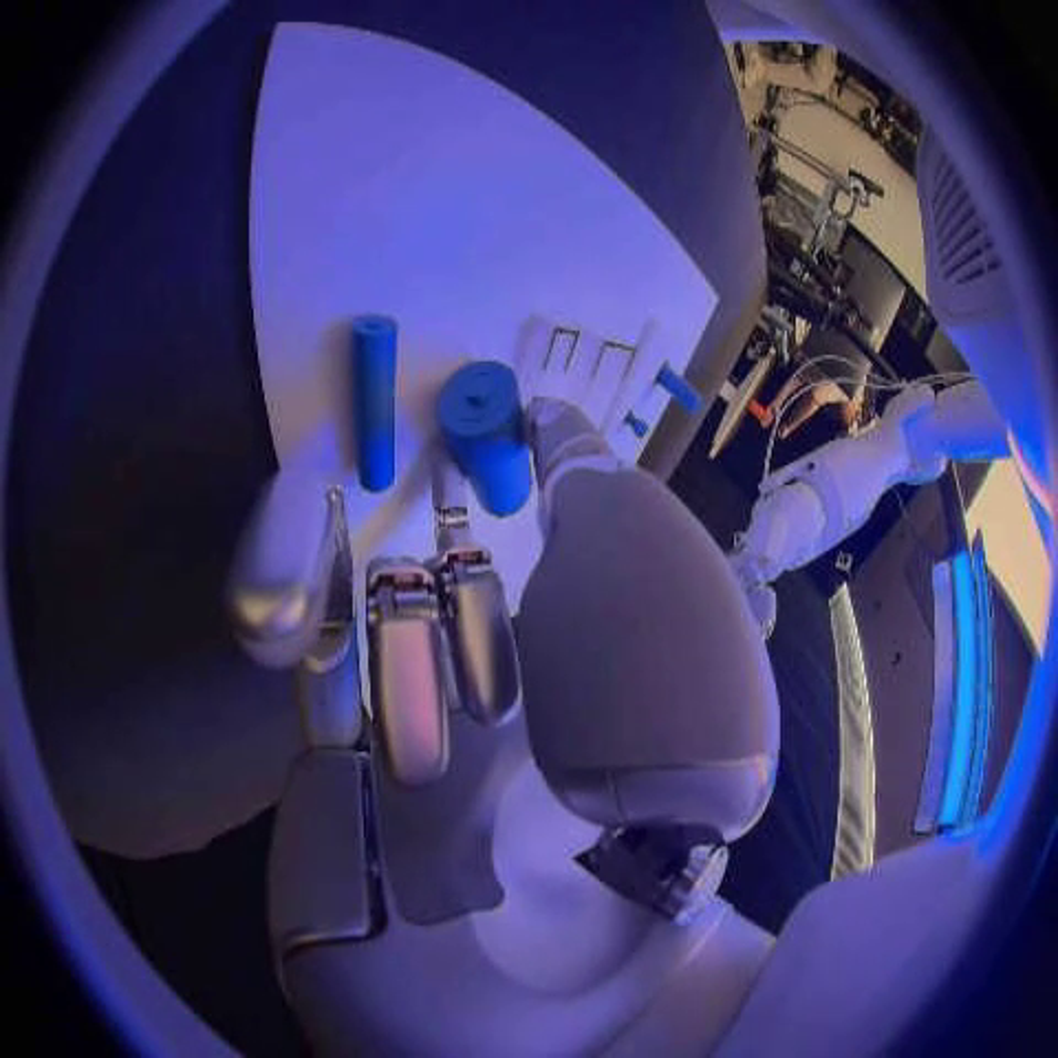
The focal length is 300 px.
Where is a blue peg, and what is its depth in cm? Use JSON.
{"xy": [375, 395], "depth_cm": 8.1}
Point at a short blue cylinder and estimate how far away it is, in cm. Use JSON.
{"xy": [486, 430], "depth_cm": 11.1}
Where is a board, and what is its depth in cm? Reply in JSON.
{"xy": [439, 201], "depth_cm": 6.9}
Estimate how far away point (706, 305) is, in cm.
24.9
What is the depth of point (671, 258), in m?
0.163
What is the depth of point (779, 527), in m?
0.308
